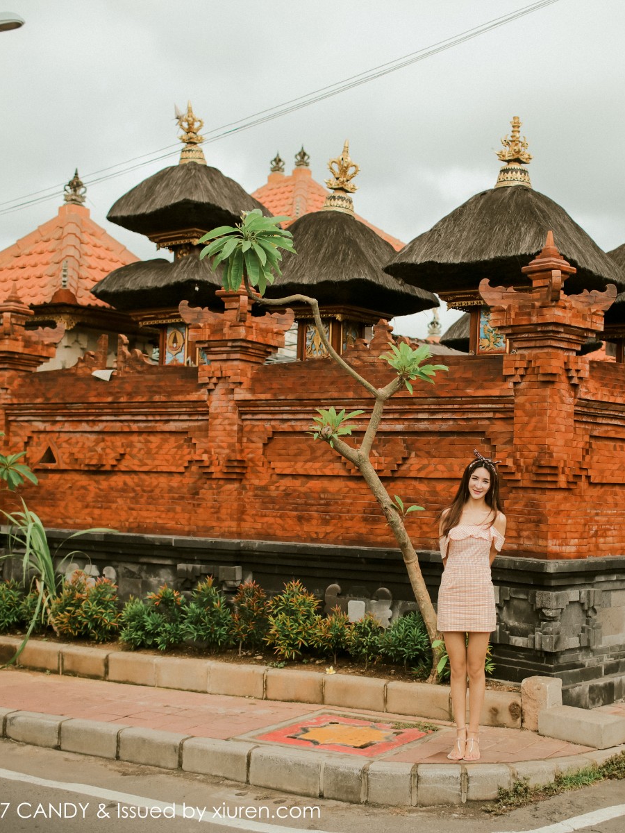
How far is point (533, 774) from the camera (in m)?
6.734
